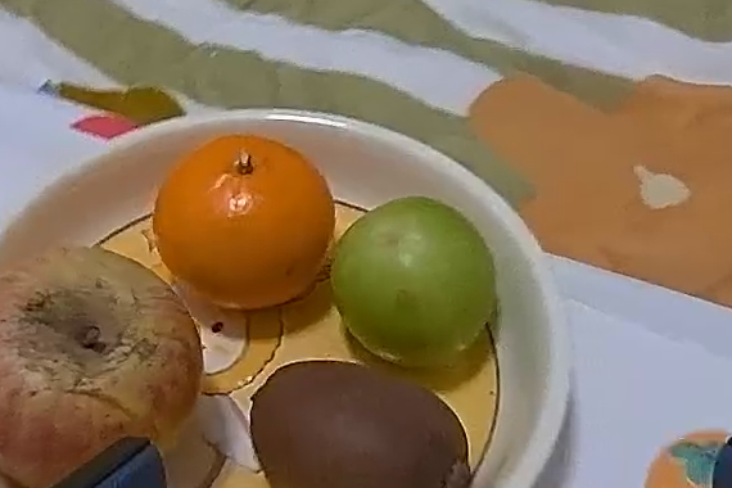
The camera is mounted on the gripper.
Operator: So the gripper opens to 1 inch. Is the green fruit at pixel 414,271 narrow enough for it?
Robot: No
Operator: Which way along the image's horizontal axis does the mandarin at pixel 242,218 need to go to meet the green fruit at pixel 414,271? Reply with left or right.
Robot: right
Operator: Keeping the mandarin at pixel 242,218 where it is, which way must the brown kiwi at pixel 356,451 be moved to reach it, right or left?
Robot: left
Operator: Would the gripper, opening to 1 inch, be wide enough for the mandarin at pixel 242,218?
Robot: No
